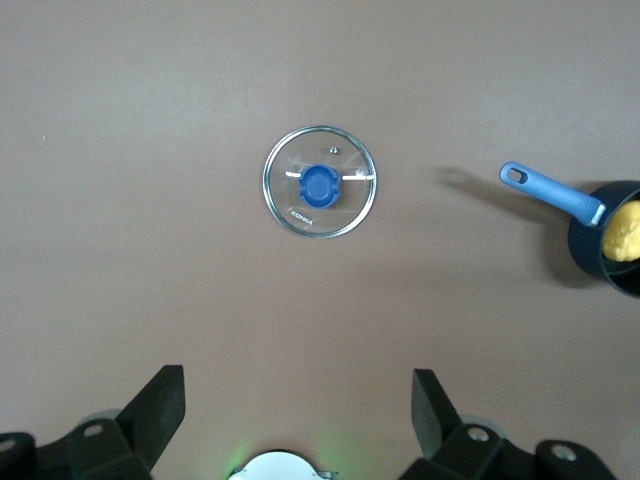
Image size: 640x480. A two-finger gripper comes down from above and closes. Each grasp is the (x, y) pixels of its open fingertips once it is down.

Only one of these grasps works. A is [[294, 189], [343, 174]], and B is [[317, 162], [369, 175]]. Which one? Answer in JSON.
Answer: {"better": "A", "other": "finger_hits_object"}

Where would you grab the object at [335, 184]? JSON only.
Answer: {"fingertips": [[292, 180], [344, 191]]}

